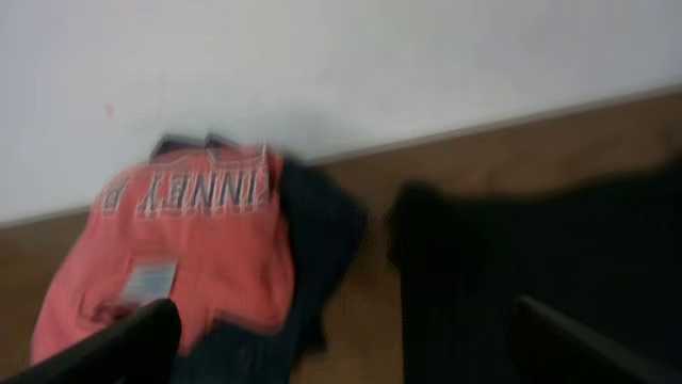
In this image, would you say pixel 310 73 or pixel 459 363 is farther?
pixel 310 73

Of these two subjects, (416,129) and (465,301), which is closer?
(465,301)

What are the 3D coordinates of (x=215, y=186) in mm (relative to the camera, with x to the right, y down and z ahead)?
(-123, -6, 333)

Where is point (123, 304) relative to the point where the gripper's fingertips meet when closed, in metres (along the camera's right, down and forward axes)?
(-0.166, 0.051, 0.164)

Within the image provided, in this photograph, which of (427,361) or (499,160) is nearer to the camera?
(427,361)

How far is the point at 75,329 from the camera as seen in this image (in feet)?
0.929

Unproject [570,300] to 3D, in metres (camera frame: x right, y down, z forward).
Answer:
(0.243, 0.115, 0.368)

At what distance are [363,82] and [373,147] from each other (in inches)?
4.86

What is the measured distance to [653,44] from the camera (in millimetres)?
435

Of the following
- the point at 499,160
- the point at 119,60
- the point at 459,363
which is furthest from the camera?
the point at 499,160

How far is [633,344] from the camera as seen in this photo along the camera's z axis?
1.102ft

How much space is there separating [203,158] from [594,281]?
17.38 inches

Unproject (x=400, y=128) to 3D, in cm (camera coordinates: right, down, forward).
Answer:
(8.3, -9.5, 51.1)

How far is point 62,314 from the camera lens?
0.283m

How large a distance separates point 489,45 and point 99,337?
45.8cm

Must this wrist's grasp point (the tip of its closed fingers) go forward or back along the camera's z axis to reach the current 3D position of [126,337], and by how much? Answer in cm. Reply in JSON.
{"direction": "back", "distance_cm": 2.3}

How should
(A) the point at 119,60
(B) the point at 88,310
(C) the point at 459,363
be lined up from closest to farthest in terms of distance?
1. (B) the point at 88,310
2. (C) the point at 459,363
3. (A) the point at 119,60

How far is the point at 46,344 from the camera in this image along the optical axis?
0.286 m

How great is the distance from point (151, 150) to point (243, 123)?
0.144m

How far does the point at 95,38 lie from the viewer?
14.14 inches

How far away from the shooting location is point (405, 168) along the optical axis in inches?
19.85

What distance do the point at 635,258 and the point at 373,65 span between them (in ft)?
1.211

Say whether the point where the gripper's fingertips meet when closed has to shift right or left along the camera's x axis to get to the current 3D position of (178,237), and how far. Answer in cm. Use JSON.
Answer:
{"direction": "left", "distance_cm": 13.9}

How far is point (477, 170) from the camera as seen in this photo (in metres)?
0.482

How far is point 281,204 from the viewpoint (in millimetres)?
354

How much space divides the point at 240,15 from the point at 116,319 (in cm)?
30.2

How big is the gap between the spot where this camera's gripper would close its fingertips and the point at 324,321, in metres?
0.326
